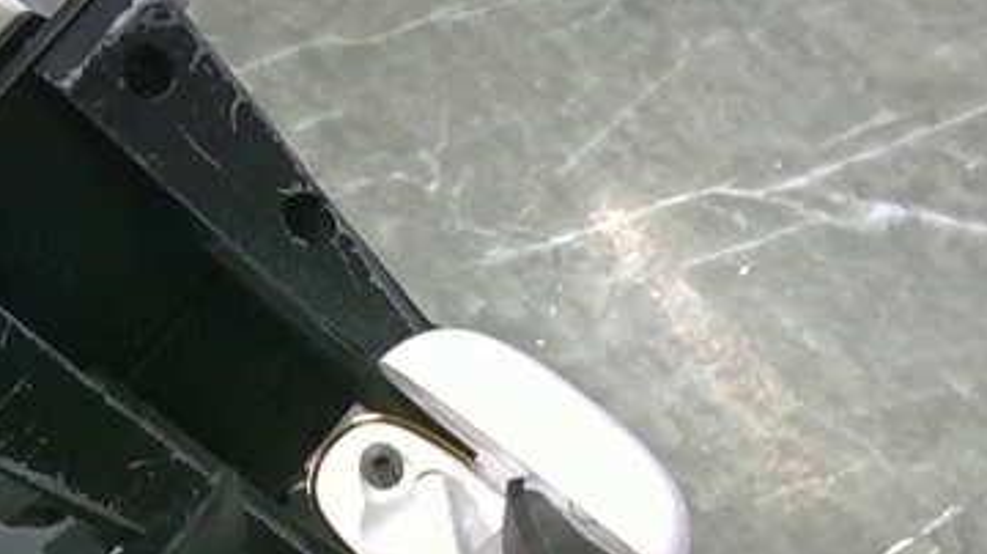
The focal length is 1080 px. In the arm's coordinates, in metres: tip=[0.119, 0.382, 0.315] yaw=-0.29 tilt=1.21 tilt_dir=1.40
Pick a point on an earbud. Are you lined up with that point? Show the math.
Earbud: pixel (431, 549)
Spot straight below the gripper: (400, 529)
Error right in the picture ≈ 0.005 m
Error up in the picture ≈ -0.004 m
Picture right, in the arm's axes = (cos(yaw), sin(yaw)) = (cos(-0.29), sin(-0.29)) = (0.958, -0.286)
Picture up, in the arm's axes = (-sin(yaw), cos(yaw)) = (0.286, 0.958)
Move = error right × picture right + error up × picture up = 0.005 × (0.958, -0.286) + (-0.004) × (0.286, 0.958) = (0.004, -0.005) m
Goal = tip + move = (0.119, 0.382) + (0.004, -0.005) = (0.123, 0.377) m
Distance to move = √(0.004² + (-0.005)²) = 0.006 m
Lined up (within 0.02 m)? 0.006 < 0.02, so yes
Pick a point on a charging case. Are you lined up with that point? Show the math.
Charging case: pixel (566, 453)
Spot straight below the gripper: (400, 529)
Error right in the picture ≈ 0.027 m
Error up in the picture ≈ 0.008 m
Picture right, in the arm's axes = (cos(yaw), sin(yaw)) = (cos(-0.29), sin(-0.29)) = (0.958, -0.286)
Picture up, in the arm's axes = (-sin(yaw), cos(yaw)) = (0.286, 0.958)
Move = error right × picture right + error up × picture up = 0.027 × (0.958, -0.286) + 0.008 × (0.286, 0.958) = (0.028, 0.000) m
Goal = tip + move = (0.119, 0.382) + (0.028, 0.000) = (0.147, 0.382) m
Distance to move = √(0.028² + 0.000²) = 0.028 m
Lined up (within 0.02 m)? 0.028 ≥ 0.02, so no
